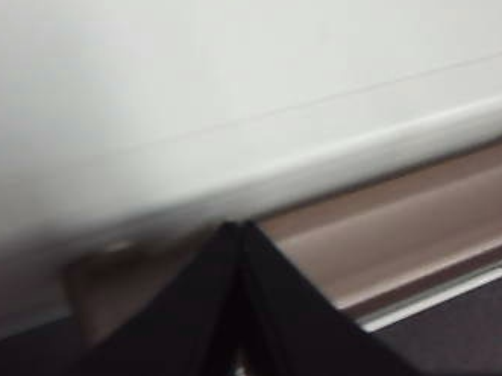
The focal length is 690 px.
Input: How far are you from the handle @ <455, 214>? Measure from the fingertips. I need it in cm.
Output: 5.7
